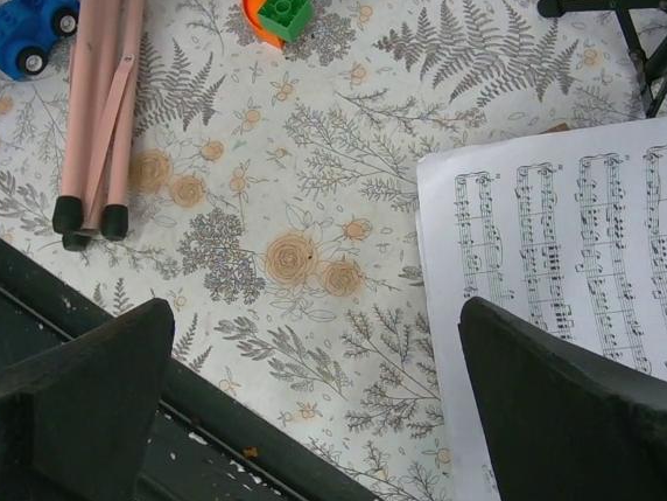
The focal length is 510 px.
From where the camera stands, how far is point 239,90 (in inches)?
16.76

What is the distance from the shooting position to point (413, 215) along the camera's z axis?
14.87 inches

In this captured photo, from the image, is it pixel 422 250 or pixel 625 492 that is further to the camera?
pixel 422 250

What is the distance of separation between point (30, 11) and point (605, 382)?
53.3 centimetres

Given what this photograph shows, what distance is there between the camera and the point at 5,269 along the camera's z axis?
42.0cm

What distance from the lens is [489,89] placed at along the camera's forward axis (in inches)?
15.50

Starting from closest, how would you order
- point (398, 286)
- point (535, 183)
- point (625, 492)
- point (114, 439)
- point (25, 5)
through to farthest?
point (625, 492) < point (114, 439) < point (535, 183) < point (398, 286) < point (25, 5)

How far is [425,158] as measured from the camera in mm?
330

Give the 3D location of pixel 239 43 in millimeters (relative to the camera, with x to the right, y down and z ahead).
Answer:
(-83, -181, 437)

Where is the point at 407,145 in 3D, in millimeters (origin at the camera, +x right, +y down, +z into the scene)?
(57, -81, 392)

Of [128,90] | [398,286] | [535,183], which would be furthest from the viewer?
[128,90]

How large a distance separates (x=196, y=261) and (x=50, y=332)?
5.21 inches

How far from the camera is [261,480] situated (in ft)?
1.136

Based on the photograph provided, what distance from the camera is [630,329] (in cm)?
33.7

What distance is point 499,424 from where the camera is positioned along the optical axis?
11.9cm

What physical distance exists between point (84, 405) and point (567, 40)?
0.425m

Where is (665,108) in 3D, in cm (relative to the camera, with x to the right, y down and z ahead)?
(24.1, -10.4, 37.0)

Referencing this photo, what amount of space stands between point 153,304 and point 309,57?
0.339 meters

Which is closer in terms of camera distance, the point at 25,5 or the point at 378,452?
the point at 378,452

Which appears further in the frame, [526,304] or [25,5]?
[25,5]

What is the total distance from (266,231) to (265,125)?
0.091 meters

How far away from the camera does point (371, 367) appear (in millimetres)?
354

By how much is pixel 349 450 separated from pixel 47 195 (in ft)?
1.077
